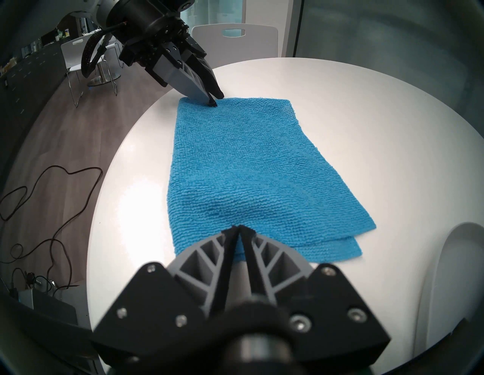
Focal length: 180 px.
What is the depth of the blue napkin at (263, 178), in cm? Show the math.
True size ≈ 15.2 cm
Endpoints: (170, 173), (344, 183)
Size in pixels = √((344 - 170)² + (183 - 173)²) = 174 px
Distance from the camera = focal length · true size / size in pixels = 180 · 15.2 / 174 = 15.7 cm
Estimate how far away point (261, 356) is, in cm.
3.9
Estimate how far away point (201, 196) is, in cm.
13.1
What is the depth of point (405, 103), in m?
0.333
